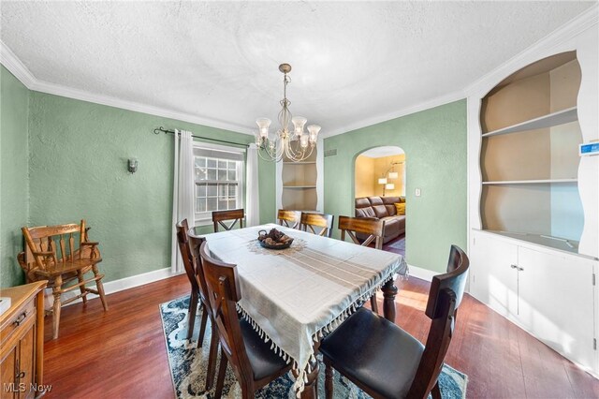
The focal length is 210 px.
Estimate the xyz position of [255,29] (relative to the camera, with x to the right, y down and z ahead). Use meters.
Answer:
(-0.31, -1.22, 1.48)

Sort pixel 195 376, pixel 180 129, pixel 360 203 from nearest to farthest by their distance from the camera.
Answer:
pixel 195 376, pixel 180 129, pixel 360 203

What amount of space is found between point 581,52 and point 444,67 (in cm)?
85

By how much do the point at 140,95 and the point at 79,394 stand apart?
2.80 m

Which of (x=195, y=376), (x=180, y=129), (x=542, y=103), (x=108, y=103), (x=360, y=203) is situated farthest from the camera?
(x=360, y=203)

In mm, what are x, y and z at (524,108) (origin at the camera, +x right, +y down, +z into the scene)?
(2370, -961, 2174)

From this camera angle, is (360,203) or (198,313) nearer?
(198,313)

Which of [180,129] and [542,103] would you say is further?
[180,129]

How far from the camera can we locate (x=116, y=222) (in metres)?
2.66

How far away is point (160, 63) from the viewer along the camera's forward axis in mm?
1880

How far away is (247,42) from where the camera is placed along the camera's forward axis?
1601mm

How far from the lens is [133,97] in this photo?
2.55 metres

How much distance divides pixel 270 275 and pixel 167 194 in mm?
2555

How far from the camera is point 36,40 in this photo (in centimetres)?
159

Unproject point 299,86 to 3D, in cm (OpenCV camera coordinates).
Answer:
(-1, -126, 230)

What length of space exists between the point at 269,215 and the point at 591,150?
3.80 metres

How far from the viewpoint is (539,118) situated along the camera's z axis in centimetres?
185

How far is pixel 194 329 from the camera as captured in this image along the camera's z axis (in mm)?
1885

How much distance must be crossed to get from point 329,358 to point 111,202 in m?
3.08

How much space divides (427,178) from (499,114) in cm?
98

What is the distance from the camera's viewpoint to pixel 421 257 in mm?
2963

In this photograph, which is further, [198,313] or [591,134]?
[198,313]

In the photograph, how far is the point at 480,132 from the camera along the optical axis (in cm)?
233
